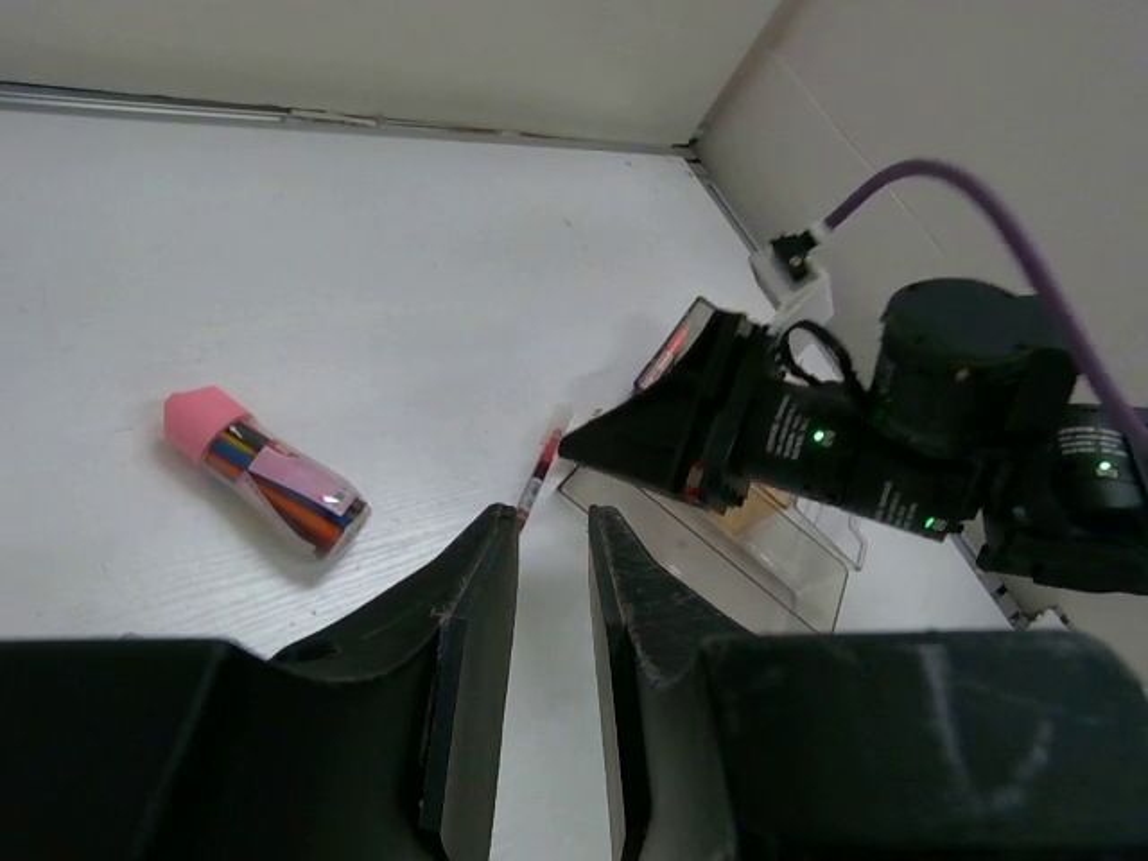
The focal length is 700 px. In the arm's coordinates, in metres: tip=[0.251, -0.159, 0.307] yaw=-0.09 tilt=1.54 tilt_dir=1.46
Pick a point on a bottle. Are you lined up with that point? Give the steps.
Bottle: at (316, 510)
Going straight down, the gripper lands at: (315, 779)
Offset right in the image ≈ -0.034 m
Offset up in the image ≈ 0.130 m
Image right, in the arm's axes = (cos(yaw), sin(yaw)) = (cos(-0.09), sin(-0.09)) = (0.996, -0.090)
Image up, in the arm's axes = (-sin(yaw), cos(yaw)) = (0.090, 0.996)
Move = offset right * image right + offset up * image up = -0.034 * (0.996, -0.090) + 0.130 * (0.090, 0.996) = (-0.022, 0.133) m
New position = tip + move = (0.251, -0.159) + (-0.022, 0.133) = (0.229, -0.026) m
Distance to move = sqrt((-0.022)^2 + 0.133^2) = 0.135 m
Lined up (within 0.02 m)? 0.135 >= 0.02, so no
